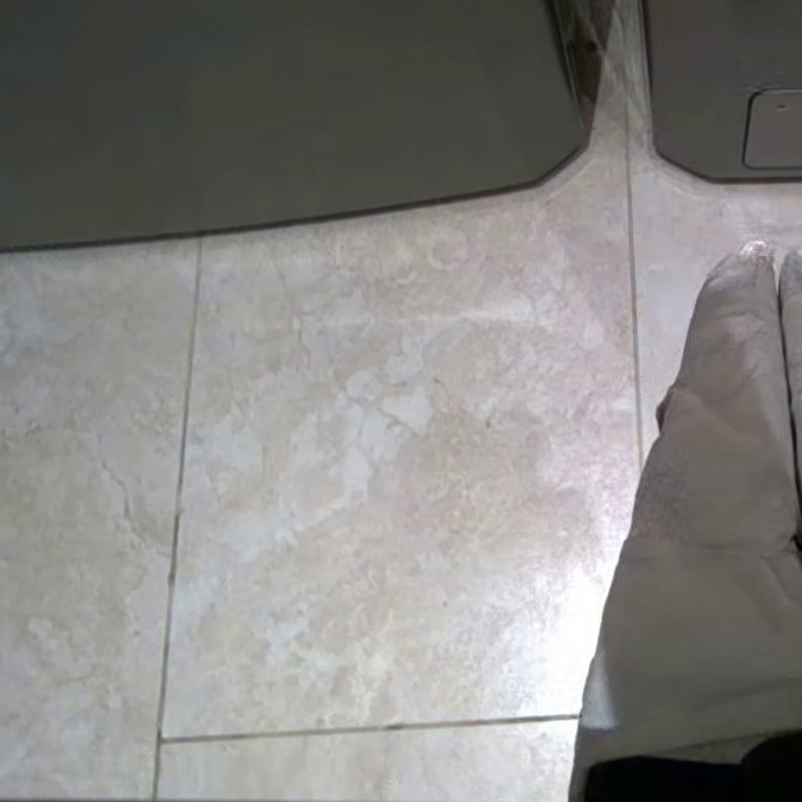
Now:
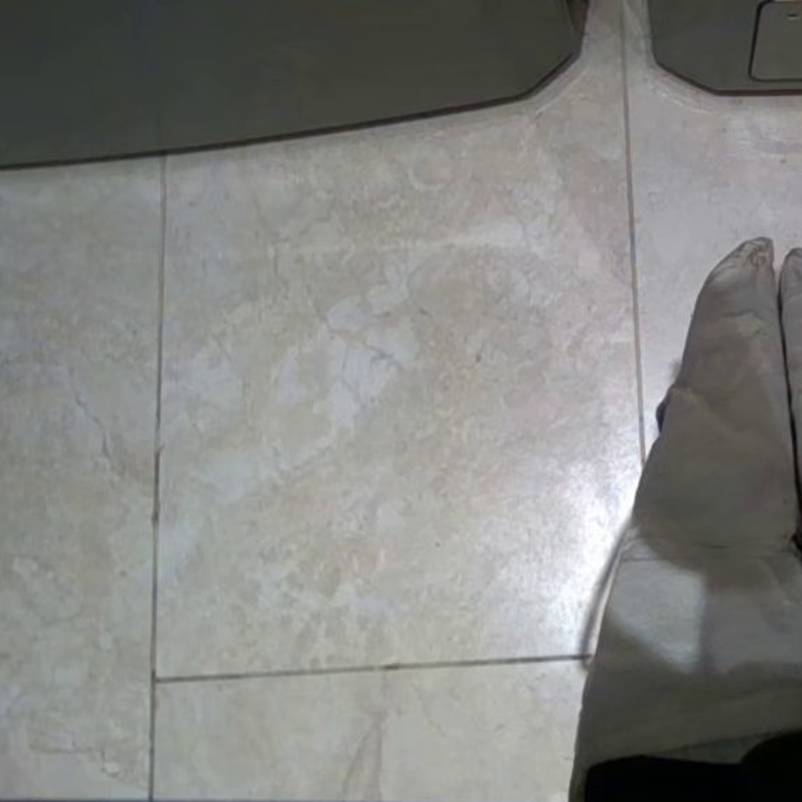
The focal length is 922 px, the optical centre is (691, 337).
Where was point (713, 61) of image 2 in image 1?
[710, 150]
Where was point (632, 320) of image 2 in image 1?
[634, 388]
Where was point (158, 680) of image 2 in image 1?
[163, 741]
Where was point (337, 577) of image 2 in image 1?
[345, 636]
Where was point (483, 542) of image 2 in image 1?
[489, 601]
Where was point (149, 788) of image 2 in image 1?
out of view
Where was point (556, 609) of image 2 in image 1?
[557, 669]
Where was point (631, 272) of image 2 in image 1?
[633, 343]
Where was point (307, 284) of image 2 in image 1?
[328, 355]
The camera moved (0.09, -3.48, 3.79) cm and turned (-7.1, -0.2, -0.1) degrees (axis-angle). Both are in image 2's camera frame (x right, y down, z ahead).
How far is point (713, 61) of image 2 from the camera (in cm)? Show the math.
Match in image 1: (710, 150)
Lens distortion: small
Corrected for the turn = (710, 150) rotated by (7.1, 0.2, 0.1) degrees = (714, 27)
Parallax in y = 27 - 61 = -34 px
Pixels from centre = 27 - 337 = -310 px
Depth = (focal length * move down - pixels from centre * move ahead) / parallax = (922 * (-3.48) - (-310) * 3.79) / (-34) = (-3208.56 - (-1174.9)) / (-34) = -2033.66 / (-34) = 59.8 cm
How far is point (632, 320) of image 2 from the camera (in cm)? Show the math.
Match in image 1: (634, 388)
Lens distortion: small
Corrected for the turn = (634, 388) rotated by (7.1, 0.2, 0.1) degrees = (637, 273)
Parallax in y = 273 - 320 = -47 px
Pixels from centre = 273 - 337 = -64 px
Depth = (focal length * move down - pixels from centre * move ahead) / parallax = (922 * (-3.48) - (-64) * 3.79) / (-47) = (-3208.56 - (-242.56)) / (-47) = -2966 / (-47) = 63.1 cm
